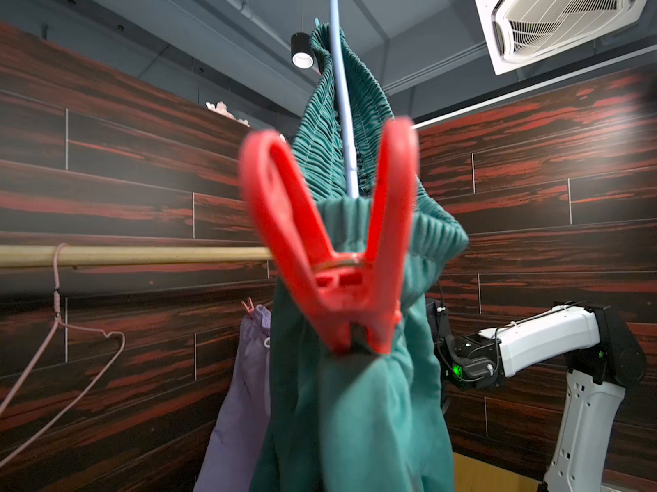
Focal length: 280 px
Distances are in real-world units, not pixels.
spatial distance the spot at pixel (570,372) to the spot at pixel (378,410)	57 centimeters.
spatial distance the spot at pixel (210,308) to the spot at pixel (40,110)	48 centimeters.
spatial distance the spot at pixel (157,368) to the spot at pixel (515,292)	90 centimeters.
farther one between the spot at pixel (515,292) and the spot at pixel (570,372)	The spot at pixel (515,292).
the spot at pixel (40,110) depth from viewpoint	56 centimeters.
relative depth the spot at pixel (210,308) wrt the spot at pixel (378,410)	70 centimeters.
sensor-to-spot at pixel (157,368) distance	67 centimeters.
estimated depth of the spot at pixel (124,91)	65 centimeters.
